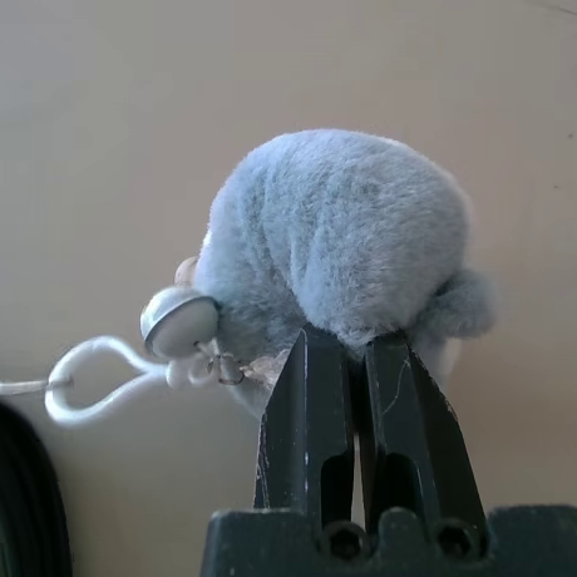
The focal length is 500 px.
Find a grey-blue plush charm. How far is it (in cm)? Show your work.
Location: (340, 228)
Opposite edges: (341, 340), (351, 132)
Size in pixels = sqrt((351 - 341)^2 + (340 - 132)^2) = 208 px
Actual size: about 4.5 cm
Depth = focal length * actual size / size in pixels = 500 * 4.5 / 208 = 10.8 cm
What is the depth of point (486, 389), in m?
0.16
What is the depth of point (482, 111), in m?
0.22
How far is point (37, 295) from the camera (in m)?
0.17
